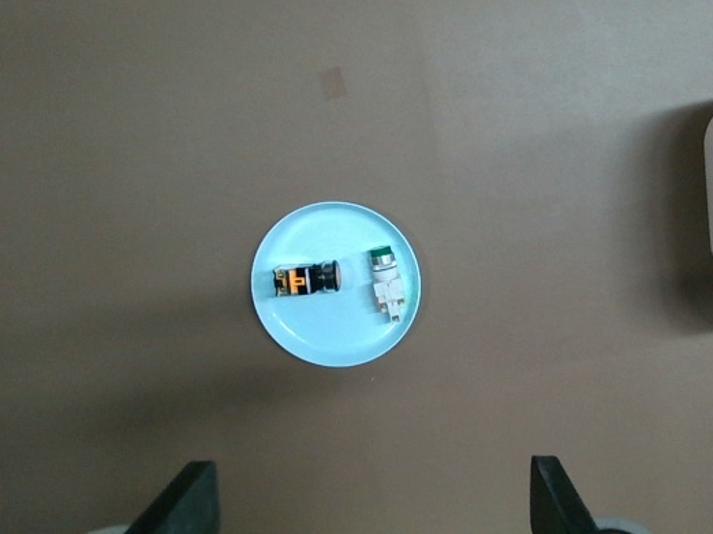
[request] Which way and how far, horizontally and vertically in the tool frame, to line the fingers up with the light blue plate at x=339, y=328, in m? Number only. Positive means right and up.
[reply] (-0.072, -0.043)
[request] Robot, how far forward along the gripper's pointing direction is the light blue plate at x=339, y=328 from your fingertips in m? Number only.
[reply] 0.434
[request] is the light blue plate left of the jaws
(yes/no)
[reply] Yes
